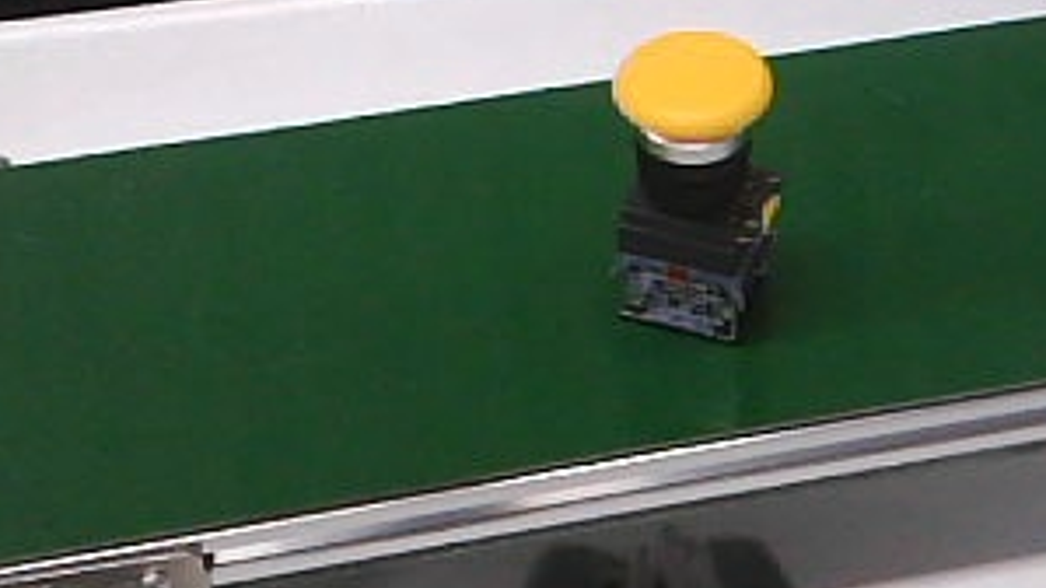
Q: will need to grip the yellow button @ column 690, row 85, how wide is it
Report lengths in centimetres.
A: approx. 3.8cm
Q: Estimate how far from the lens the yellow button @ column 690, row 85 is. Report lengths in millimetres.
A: approx. 409mm
